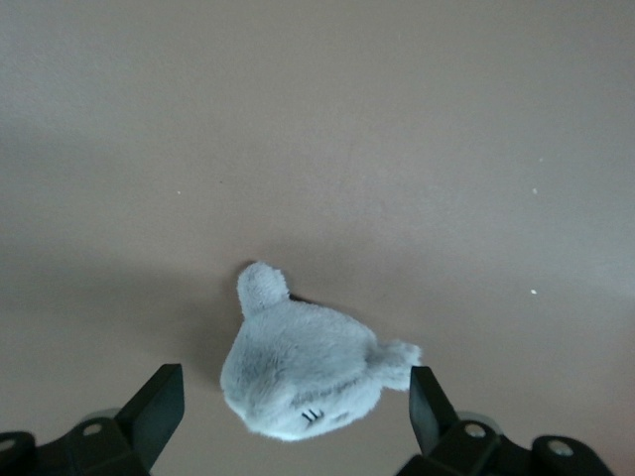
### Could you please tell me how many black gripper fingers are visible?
Two gripper fingers.

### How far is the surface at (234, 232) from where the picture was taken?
0.240 meters

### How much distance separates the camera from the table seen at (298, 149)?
0.243 meters

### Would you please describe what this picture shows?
A soft, light grey-blue plush item with rounded ears lies on a plain beige-grey surface between the black fingers of a gripper.

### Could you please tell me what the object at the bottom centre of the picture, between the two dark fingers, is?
It is a fuzzy, light grey-blue plush item with two rounded ears.

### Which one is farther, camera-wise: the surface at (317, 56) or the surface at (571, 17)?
The surface at (571, 17)

